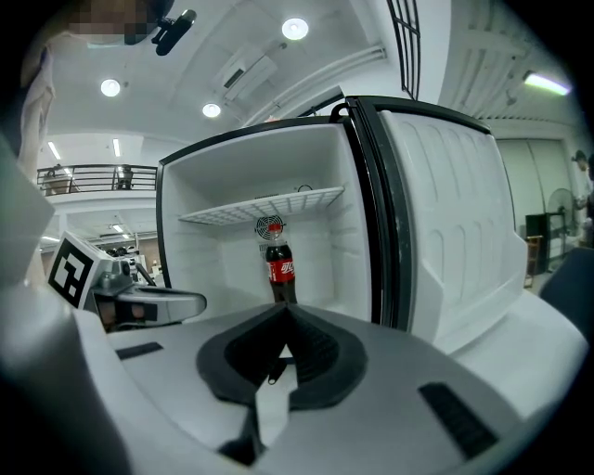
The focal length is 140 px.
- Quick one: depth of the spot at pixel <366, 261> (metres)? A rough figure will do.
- Approx. 0.21 m
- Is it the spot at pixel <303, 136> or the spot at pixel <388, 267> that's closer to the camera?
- The spot at pixel <388, 267>
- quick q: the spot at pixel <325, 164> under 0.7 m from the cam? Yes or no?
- Yes
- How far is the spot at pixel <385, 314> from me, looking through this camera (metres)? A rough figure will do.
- Approx. 0.17 m
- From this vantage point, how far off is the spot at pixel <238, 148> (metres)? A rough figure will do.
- Approx. 0.24 m
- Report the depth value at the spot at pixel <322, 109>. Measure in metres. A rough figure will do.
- Approx. 2.92 m
